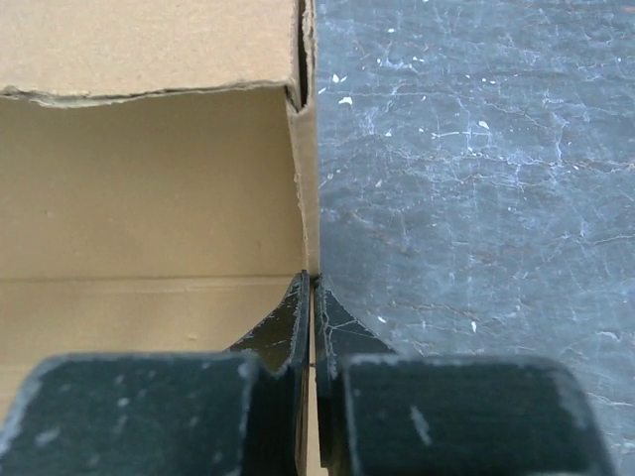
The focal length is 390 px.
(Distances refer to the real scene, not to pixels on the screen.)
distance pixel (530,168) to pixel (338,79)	168 mm
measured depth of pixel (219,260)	246 mm
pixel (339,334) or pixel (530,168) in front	pixel (339,334)
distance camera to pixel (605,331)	247 mm
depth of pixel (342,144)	301 mm
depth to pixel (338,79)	325 mm
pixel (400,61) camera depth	331 mm
